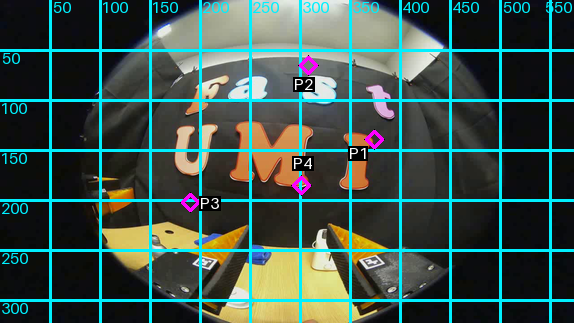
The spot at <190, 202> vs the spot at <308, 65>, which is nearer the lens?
The spot at <190, 202>.

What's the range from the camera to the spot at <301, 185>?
About 64.0 cm.

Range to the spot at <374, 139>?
About 62.0 cm.

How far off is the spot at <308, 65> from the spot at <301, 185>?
About 87.4 cm.

